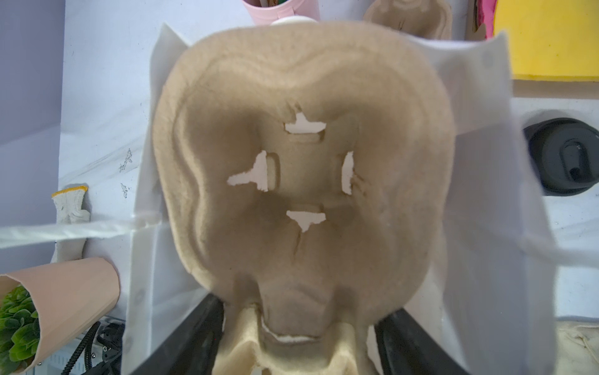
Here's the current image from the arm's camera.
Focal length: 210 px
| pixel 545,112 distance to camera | 27 cm. |
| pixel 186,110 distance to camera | 7 cm. |
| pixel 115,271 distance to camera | 41 cm. |
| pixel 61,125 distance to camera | 44 cm. |
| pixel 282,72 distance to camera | 6 cm. |
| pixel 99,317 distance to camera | 38 cm. |
